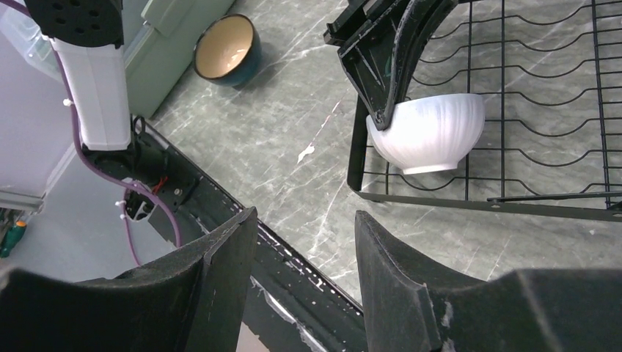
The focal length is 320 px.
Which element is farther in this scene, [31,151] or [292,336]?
[31,151]

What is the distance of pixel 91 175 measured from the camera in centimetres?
66.5

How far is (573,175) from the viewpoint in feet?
1.119

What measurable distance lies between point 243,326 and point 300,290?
0.320 ft

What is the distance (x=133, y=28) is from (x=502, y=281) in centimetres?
64.1

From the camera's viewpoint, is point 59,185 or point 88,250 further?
point 59,185

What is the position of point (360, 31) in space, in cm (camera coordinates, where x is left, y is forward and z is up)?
(-3.8, 27.8, 12.5)

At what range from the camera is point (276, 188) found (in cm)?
48.3

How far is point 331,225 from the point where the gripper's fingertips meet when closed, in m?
0.289

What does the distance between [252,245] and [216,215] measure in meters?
0.400

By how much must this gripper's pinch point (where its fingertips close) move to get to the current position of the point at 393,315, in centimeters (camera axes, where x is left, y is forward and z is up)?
(-2.2, -8.1, -1.2)

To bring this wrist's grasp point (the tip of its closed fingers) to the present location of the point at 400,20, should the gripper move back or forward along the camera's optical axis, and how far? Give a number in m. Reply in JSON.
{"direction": "forward", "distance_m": 0.101}

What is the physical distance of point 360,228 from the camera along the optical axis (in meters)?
0.121

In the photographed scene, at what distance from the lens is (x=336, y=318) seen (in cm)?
39.5

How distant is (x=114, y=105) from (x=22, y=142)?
0.469 meters

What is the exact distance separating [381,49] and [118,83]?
290mm

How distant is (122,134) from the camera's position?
0.425 m

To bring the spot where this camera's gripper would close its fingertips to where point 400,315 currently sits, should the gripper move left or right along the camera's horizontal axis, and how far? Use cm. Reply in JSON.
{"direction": "right", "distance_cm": 2.2}

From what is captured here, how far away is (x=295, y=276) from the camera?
431 mm

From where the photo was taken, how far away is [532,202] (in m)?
0.349

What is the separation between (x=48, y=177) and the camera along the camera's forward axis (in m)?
0.720

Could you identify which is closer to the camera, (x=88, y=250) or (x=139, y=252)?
(x=139, y=252)

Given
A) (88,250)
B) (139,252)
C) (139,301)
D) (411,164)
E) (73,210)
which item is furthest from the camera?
(73,210)

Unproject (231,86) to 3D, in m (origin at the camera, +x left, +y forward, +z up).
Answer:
(0.146, 0.543, 0.151)

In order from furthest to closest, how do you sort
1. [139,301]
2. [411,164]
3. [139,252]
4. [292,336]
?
[139,252] → [292,336] → [411,164] → [139,301]

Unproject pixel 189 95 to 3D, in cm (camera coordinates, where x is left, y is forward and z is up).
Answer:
(24.8, 61.7, 15.4)

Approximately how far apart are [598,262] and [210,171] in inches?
20.61
